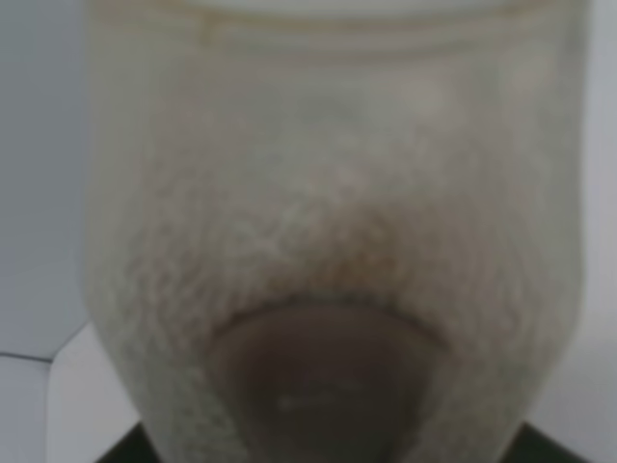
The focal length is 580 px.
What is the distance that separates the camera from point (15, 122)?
38.6 cm

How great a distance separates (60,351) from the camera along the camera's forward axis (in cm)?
55.2

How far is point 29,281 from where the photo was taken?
0.508 metres

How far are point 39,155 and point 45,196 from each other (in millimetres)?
39

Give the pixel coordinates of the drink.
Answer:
[328, 231]

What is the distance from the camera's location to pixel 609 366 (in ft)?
0.596

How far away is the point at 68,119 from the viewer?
1.240 ft

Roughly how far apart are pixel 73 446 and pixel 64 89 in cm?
28.6

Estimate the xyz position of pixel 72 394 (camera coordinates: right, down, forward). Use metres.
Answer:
(-0.202, 0.143, 0.510)

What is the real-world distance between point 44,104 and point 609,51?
31.9 cm

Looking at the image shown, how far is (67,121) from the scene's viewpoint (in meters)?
0.379

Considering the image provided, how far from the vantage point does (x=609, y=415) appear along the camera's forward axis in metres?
0.177

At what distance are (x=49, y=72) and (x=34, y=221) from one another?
139 millimetres

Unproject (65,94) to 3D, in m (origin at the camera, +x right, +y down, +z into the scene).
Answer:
(-0.149, -0.083, 0.365)

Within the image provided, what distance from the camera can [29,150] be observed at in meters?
0.402
